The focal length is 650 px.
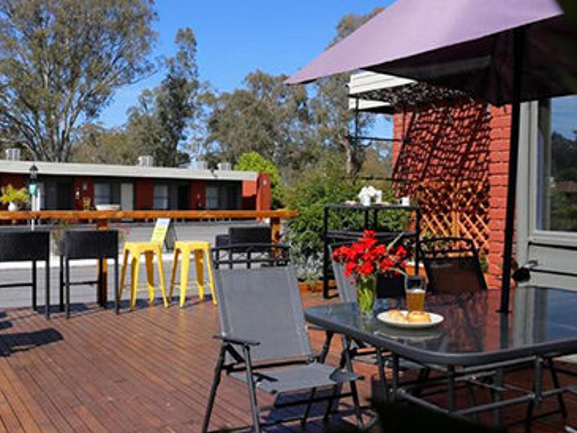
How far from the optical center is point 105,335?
5.80 m

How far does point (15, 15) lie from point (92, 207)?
1058 cm

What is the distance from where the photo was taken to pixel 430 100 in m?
9.65

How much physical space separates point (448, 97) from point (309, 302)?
12.9 feet

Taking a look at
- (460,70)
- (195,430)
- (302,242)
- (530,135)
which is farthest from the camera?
(302,242)

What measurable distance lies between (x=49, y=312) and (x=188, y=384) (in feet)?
9.88

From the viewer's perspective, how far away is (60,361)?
195 inches

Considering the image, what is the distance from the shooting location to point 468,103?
923 centimetres

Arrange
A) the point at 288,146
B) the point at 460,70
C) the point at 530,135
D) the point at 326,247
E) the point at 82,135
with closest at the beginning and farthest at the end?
the point at 460,70
the point at 530,135
the point at 326,247
the point at 82,135
the point at 288,146

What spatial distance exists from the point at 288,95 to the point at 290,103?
0.51 metres

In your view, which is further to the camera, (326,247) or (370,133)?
(370,133)

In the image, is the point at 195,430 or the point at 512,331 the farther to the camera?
the point at 195,430

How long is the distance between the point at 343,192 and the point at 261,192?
19.6 m

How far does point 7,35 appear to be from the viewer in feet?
101

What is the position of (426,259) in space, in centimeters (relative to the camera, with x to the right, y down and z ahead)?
(89, 28, 419)

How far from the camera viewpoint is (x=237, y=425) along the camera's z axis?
3554 millimetres

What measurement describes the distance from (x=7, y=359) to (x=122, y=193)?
2616cm

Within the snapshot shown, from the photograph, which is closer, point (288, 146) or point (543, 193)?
point (543, 193)

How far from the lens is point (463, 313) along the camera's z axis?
135 inches

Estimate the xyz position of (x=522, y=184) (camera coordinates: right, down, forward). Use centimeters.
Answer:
(201, -28, 558)

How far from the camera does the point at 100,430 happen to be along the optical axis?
3.52 metres

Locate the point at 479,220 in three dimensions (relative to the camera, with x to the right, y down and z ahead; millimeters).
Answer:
(2463, 51, 8378)

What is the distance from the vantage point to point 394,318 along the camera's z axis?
3006 mm
